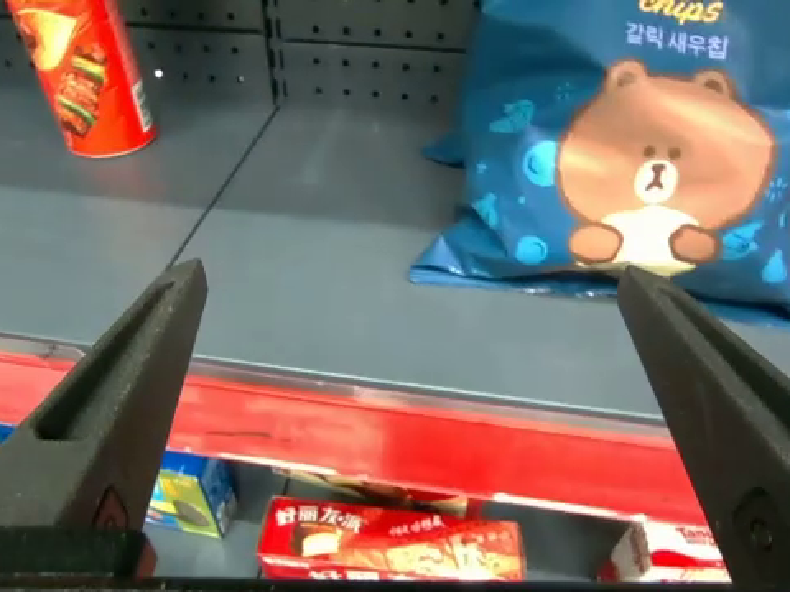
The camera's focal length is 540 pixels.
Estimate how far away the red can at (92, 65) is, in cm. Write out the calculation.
Physical size ~ 6.7 cm
Edges: (42, 87), (130, 50)
Size in pixels = sqrt((130 - 42)**2 + (87 - 50)**2) = 95 px
Distance = focal length * physical size / size in pixels = 540 * 6.7 / 95 = 38.1 cm
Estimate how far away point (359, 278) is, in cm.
29.9
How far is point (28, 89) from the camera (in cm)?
49.4
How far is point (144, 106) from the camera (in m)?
0.41
